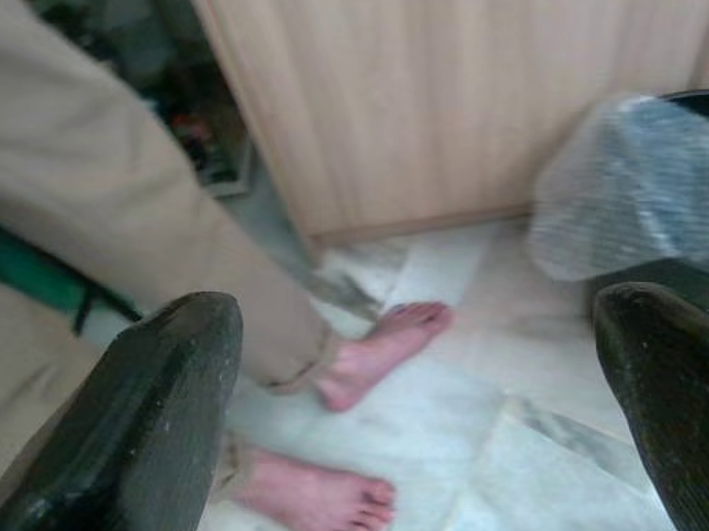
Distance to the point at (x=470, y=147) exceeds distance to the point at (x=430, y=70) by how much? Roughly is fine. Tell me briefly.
Something like 10 cm.
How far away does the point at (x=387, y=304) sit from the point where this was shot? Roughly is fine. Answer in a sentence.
I'd estimate 87 cm.
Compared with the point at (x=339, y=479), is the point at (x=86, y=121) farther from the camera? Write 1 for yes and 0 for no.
0
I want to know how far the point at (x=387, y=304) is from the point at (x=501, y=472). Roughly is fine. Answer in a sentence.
My estimate is 30 cm.
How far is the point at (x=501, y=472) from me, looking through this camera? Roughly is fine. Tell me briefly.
Roughly 70 cm from the viewpoint.
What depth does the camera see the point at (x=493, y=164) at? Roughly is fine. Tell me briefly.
Looks like 77 cm.
